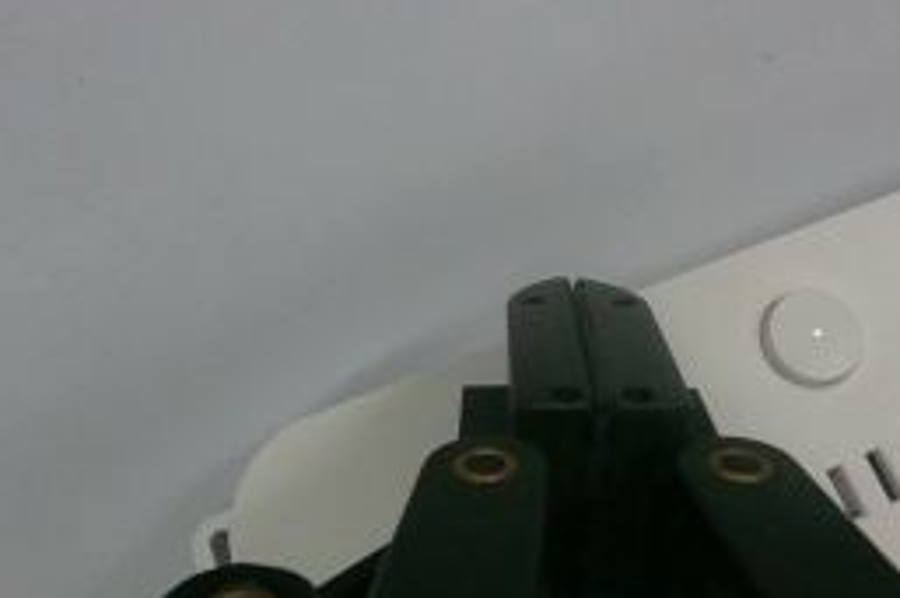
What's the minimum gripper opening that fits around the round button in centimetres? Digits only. 1.6
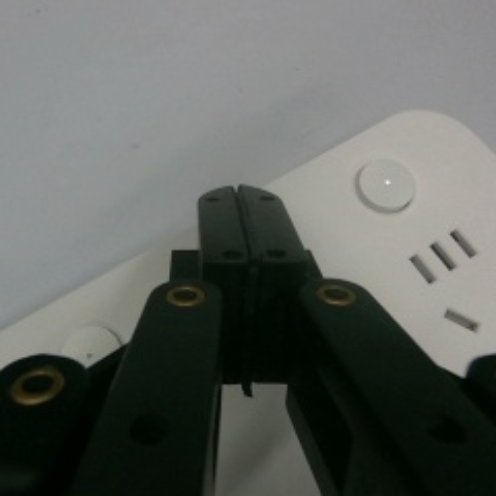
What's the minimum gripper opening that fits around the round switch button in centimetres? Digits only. 1.5
